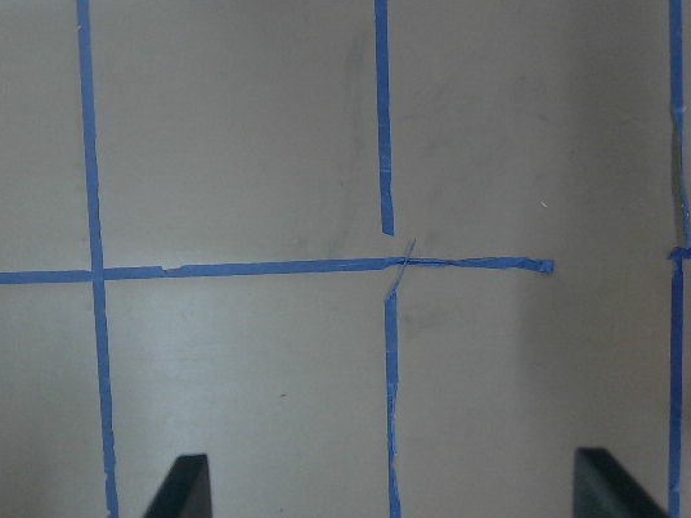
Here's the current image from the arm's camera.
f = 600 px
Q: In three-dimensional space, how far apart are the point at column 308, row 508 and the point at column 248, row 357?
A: 13.8 cm
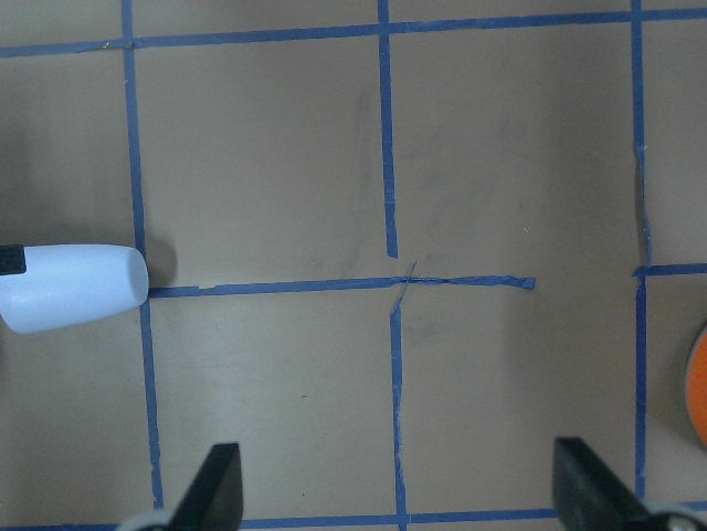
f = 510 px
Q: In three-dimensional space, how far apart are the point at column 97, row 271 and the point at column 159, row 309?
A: 7.8 cm
